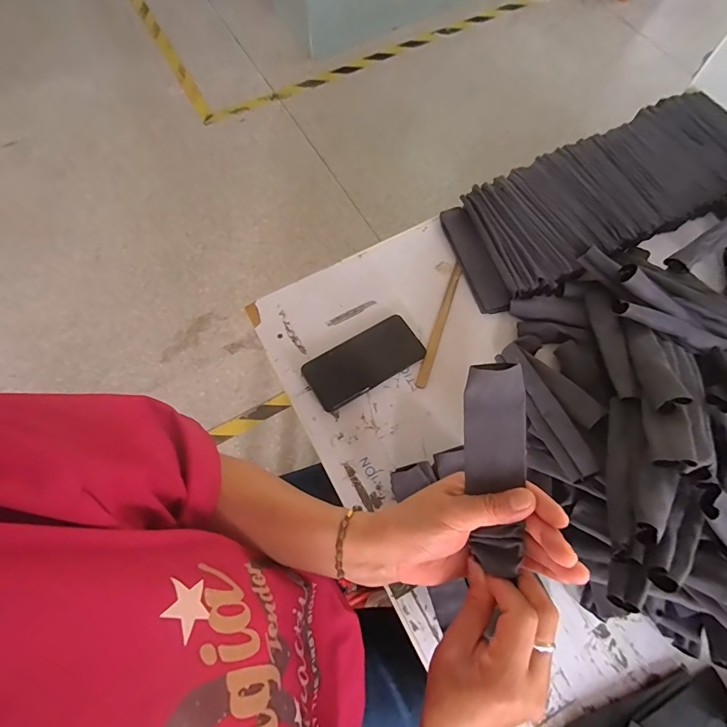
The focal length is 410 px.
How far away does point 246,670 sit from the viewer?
0.828 ft

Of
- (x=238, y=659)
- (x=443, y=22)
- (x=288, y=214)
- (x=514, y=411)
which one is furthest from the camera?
(x=443, y=22)

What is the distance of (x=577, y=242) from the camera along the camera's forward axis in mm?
599

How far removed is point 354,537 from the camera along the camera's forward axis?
32.2 cm

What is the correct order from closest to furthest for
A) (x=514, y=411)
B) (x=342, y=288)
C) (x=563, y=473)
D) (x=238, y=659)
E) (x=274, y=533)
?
(x=238, y=659) < (x=514, y=411) < (x=274, y=533) < (x=563, y=473) < (x=342, y=288)

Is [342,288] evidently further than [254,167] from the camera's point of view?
No

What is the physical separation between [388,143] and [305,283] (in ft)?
4.759

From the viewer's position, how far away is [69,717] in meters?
0.180

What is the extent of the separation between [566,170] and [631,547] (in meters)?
0.552

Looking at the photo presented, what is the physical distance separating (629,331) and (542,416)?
0.520ft

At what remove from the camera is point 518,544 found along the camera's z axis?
11.64 inches

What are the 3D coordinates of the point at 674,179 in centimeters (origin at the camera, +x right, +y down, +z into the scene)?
(48.1, -28.4, 63.6)

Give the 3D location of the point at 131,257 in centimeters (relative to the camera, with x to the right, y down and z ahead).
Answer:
(-94.3, -43.2, 167.5)

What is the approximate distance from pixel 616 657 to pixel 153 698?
0.492m

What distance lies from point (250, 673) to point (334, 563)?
9.2 centimetres

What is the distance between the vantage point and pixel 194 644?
0.235m

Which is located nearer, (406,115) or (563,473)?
(563,473)

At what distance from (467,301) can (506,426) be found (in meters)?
0.344

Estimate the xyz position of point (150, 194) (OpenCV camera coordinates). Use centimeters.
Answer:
(-92.4, -73.4, 178.4)

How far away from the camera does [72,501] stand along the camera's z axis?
22.2 cm

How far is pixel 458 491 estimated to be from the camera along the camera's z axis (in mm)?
317

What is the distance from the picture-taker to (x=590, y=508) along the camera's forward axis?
46.9 centimetres

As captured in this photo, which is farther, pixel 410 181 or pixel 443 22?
pixel 443 22
